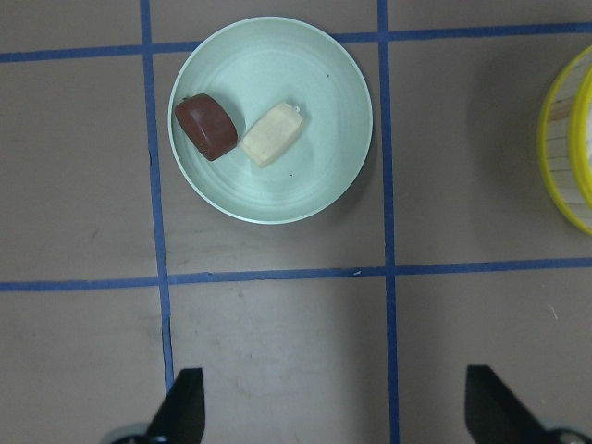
The green plate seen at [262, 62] — left of the gripper or not? -> yes
How far does the camera sit from the green plate? Report lengths in inches. Number only. -> 17.1
In the wrist-mounted camera's picture, how far above or below the tool's aim does the green plate appear? Report lengths in inches. -> 7.5 up
